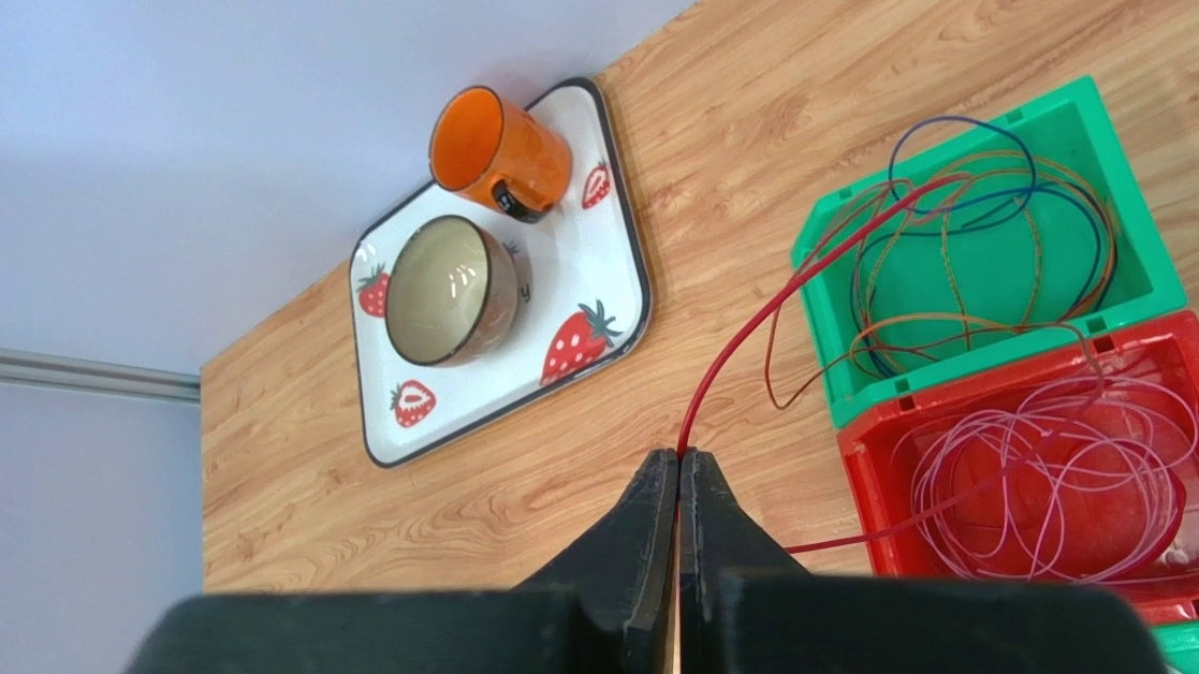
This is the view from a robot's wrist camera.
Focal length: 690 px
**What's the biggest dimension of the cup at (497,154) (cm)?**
11.7 cm

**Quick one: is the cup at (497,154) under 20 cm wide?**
yep

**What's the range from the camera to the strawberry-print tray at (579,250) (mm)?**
585 mm

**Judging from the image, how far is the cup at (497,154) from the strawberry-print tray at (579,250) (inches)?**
4.0 in

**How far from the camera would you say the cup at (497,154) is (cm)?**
52.7 cm

